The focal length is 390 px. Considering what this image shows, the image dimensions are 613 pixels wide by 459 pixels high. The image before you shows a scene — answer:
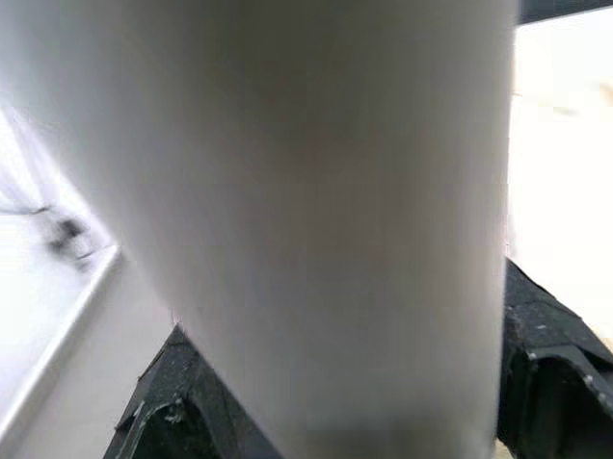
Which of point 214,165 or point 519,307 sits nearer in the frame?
point 214,165

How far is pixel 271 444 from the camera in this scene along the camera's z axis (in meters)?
0.068

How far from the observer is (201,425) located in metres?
0.061

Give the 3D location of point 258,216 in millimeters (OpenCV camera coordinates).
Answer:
(-6, -2, 48)

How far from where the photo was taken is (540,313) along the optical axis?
64 millimetres

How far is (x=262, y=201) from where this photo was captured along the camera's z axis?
0.047m

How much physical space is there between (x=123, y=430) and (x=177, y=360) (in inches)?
0.49

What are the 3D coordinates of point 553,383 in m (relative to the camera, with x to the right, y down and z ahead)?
(0.036, 0.023, 0.058)

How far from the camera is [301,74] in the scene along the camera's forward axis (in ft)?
0.138

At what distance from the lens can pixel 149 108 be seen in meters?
0.043

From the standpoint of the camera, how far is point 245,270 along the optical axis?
2.05 inches

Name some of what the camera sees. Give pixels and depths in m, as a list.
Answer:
- leg (327,210): 0.048 m

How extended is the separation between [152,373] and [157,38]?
0.172ft

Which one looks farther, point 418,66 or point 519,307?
point 519,307

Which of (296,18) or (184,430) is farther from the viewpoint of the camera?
(184,430)

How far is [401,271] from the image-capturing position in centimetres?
5.3

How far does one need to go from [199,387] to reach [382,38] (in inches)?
2.15
